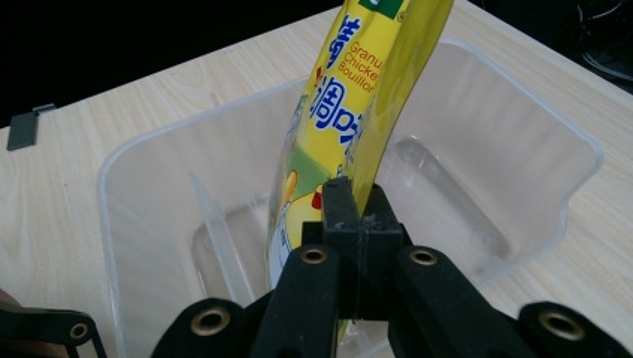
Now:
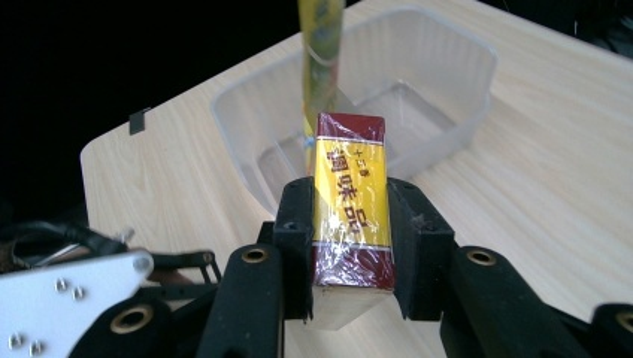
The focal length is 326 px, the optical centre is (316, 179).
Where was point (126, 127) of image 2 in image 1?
[3, 135]
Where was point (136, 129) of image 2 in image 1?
[20, 141]
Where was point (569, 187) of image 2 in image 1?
out of view
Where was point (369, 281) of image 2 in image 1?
moved
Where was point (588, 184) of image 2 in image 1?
out of view
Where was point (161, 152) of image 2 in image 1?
[58, 189]
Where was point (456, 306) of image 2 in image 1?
on the gripper
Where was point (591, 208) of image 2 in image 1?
out of view
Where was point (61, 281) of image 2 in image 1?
out of view
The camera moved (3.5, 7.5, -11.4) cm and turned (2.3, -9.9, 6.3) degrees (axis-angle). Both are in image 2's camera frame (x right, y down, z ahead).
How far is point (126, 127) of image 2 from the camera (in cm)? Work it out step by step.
Match in image 1: (3, 135)
Lens distortion: small
Without the rotation = (3, 135) rotated by (-2.3, 9.9, -6.3) degrees = (95, 180)
Disparity in y = 180 - 127 = 53 px
Pixels from centre = 180 - 179 = 1 px
Depth = (focal length * move down - pixels from centre * move ahead) / disparity = (326 * 7.5 - 1 * (-11.4)) / 53 = (2445 - (-11.4)) / 53 = 2456.4 / 53 = 46.3 cm
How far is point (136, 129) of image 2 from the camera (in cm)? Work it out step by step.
Match in image 1: (20, 141)
Lens distortion: small
Without the rotation = (20, 141) rotated by (-2.3, 9.9, -6.3) degrees = (109, 184)
Disparity in y = 184 - 129 = 55 px
Pixels from centre = 184 - 179 = 5 px
Depth = (focal length * move down - pixels from centre * move ahead) / disparity = (326 * 7.5 - 5 * (-11.4)) / 55 = (2445 - (-57)) / 55 = 2502 / 55 = 45.5 cm
